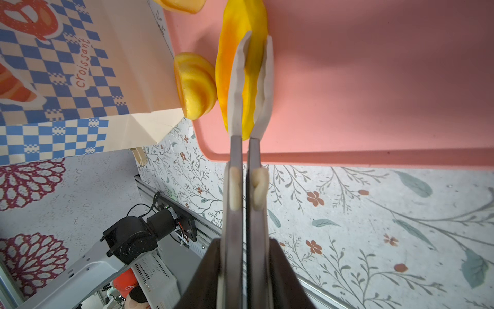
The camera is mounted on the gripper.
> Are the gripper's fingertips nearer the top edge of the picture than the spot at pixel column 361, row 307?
yes
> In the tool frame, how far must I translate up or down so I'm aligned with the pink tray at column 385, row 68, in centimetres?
up 8.1 cm
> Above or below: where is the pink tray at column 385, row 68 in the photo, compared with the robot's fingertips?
above
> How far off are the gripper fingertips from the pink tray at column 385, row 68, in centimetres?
around 14.8 cm
